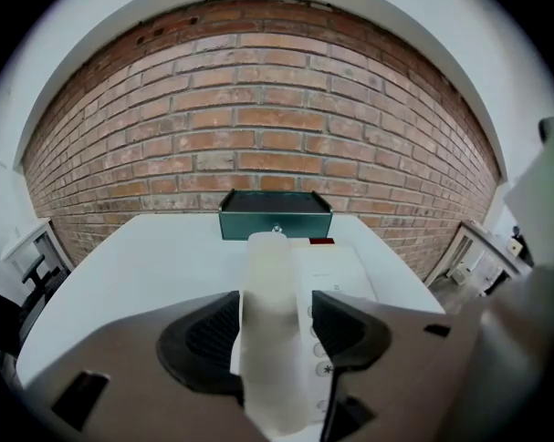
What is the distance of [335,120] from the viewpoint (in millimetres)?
318

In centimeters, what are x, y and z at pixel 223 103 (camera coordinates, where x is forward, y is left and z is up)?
(28.0, 13.8, 30.4)

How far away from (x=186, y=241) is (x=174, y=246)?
0.030 meters

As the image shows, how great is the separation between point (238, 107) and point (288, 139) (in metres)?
0.156

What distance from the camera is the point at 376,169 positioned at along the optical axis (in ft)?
1.277

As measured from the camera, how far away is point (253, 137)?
13.00 inches

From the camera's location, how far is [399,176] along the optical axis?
0.401m

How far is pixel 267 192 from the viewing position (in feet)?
1.291

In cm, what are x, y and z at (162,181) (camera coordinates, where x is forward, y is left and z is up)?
(35.7, 36.1, 12.6)

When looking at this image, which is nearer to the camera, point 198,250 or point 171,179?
point 198,250

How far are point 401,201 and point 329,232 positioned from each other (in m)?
0.399

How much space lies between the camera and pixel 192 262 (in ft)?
0.789

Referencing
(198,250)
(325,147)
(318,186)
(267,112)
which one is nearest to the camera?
(198,250)

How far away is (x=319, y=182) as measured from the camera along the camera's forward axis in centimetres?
40.2

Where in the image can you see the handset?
[268, 274]

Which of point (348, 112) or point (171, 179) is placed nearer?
point (348, 112)

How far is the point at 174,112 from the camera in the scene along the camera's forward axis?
27.1 cm

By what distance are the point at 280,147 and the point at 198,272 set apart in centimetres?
35.3

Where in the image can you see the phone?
(273, 301)
